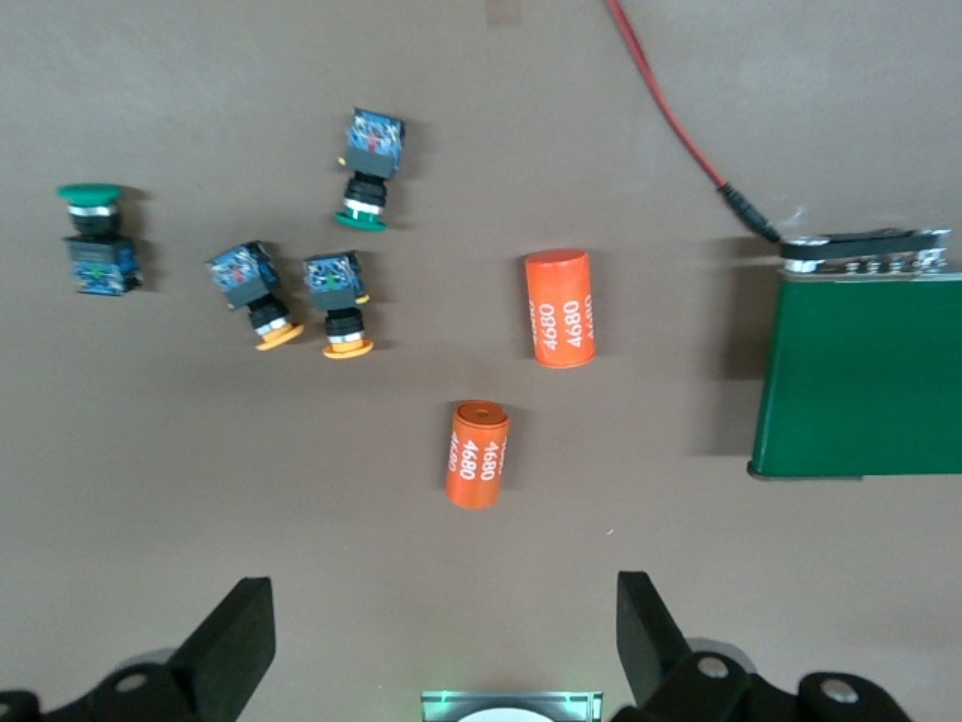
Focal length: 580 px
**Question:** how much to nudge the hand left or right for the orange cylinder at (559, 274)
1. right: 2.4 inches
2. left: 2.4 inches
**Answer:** 1

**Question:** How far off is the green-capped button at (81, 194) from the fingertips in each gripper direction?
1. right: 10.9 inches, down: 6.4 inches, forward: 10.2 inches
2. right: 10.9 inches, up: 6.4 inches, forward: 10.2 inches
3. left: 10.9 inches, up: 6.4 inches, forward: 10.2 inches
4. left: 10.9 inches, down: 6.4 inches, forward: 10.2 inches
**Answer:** 3

